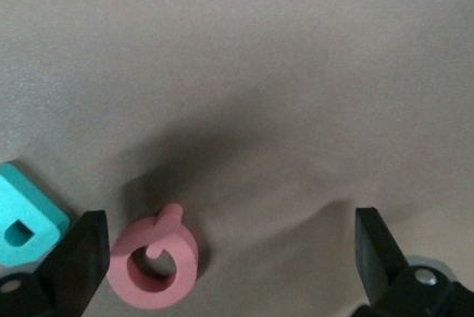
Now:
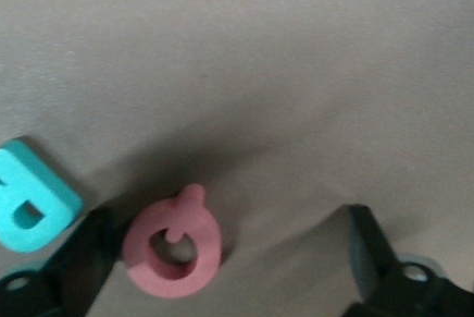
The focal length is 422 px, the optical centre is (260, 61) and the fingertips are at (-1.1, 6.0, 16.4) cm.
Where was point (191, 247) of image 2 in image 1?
[171, 262]
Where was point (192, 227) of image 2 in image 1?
[171, 244]
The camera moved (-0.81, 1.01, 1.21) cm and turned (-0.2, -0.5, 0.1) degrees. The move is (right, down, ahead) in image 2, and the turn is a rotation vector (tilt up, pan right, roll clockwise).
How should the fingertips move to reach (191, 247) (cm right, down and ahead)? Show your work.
In image 1: (171, 262)
Lens distortion: small
Without the rotation = (171, 262) rotated by (0.2, 0.5, -0.1) degrees = (175, 260)
Parallax in x = 175 - 191 = -16 px
Pixels from centre = 175 - 260 = -85 px
Depth = (focal length * move right - pixels from centre * move ahead) / parallax = (422 * (-0.81) - (-85) * 1.21) / (-16) = (-341.82 - (-102.85)) / (-16) = -238.97 / (-16) = 14.9 cm
Right of the camera = (x - centre x) * depth / focal length = (191 - 260) * 14.9 / 422 = -2.4 cm
Down from the camera = (y - centre y) * depth / focal length = (247 - 61) * 14.9 / 422 = 6.6 cm
Offset = (right, down, depth) - fingertips = (-2.4, 6.6, 14.9) - (-1.1, 6.0, 16.4) = (-1.3, 0.6, -1.5) cm
Would closing now pinch that exact spot? yes
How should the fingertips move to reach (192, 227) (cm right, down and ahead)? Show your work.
In image 1: (171, 244)
Lens distortion: small
Without the rotation = (171, 244) rotated by (0.2, 0.5, -0.1) degrees = (175, 242)
Parallax in x = 175 - 192 = -17 px
Pixels from centre = 175 - 260 = -85 px
Depth = (focal length * move right - pixels from centre * move ahead) / parallax = (422 * (-0.81) - (-85) * 1.21) / (-17) = (-341.82 - (-102.85)) / (-17) = -238.97 / (-17) = 14.1 cm
Right of the camera = (x - centre x) * depth / focal length = (192 - 260) * 14.1 / 422 = -2.3 cm
Down from the camera = (y - centre y) * depth / focal length = (227 - 61) * 14.1 / 422 = 5.5 cm
Offset = (right, down, depth) - fingertips = (-2.3, 5.5, 14.1) - (-1.1, 6.0, 16.4) = (-1.2, -0.5, -2.3) cm
Would closing now pinch that exact spot? yes
